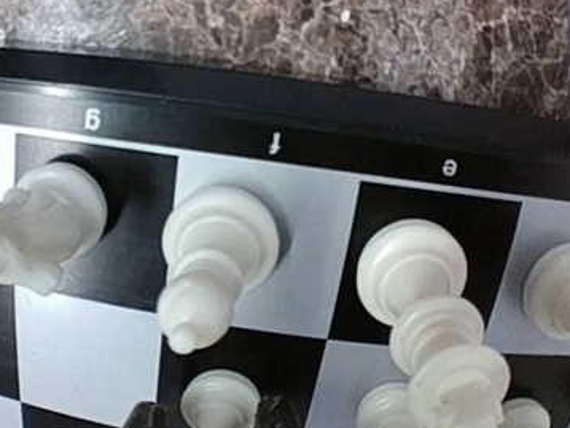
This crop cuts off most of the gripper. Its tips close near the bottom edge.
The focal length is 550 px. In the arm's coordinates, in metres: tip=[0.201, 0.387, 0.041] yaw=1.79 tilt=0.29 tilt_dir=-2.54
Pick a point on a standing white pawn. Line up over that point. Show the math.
Standing white pawn: pixel (220, 414)
Spot straight below the gripper: (210, 424)
Error right in the picture ~ 0.001 m
Error up in the picture ~ 0.002 m
Picture right, in the arm's axes = (cos(yaw), sin(yaw)) = (cos(1.79), sin(1.79)) = (-0.217, 0.976)
Picture up, in the arm's axes = (-sin(yaw), cos(yaw)) = (-0.976, -0.217)
Move = error right * picture right + error up * picture up = 0.001 * (-0.217, 0.976) + 0.002 * (-0.976, -0.217) = (-0.002, 0.001) m
Goal = tip + move = (0.201, 0.387) + (-0.002, 0.001) = (0.199, 0.388) m
Length of the move = sqrt((-0.002)**2 + 0.001**2) = 0.002 m
Already lined up (within 0.02 m)? 0.002 < 0.02, so yes
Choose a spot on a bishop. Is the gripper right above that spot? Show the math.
Bishop: pixel (215, 250)
Spot straight below the gripper: (210, 424)
Error right in the picture ~ 0.001 m
Error up in the picture ~ 0.039 m
Picture right, in the arm's axes = (cos(yaw), sin(yaw)) = (cos(1.79), sin(1.79)) = (-0.217, 0.976)
Picture up, in the arm's axes = (-sin(yaw), cos(yaw)) = (-0.976, -0.217)
Move = error right * picture right + error up * picture up = 0.001 * (-0.217, 0.976) + 0.039 * (-0.976, -0.217) = (-0.038, -0.007) m
Goal = tip + move = (0.201, 0.387) + (-0.038, -0.007) = (0.163, 0.380) m
Length of the move = sqrt((-0.038)**2 + (-0.007)**2) = 0.039 m
Lined up (within 0.02 m)? 0.039 >= 0.02, so no
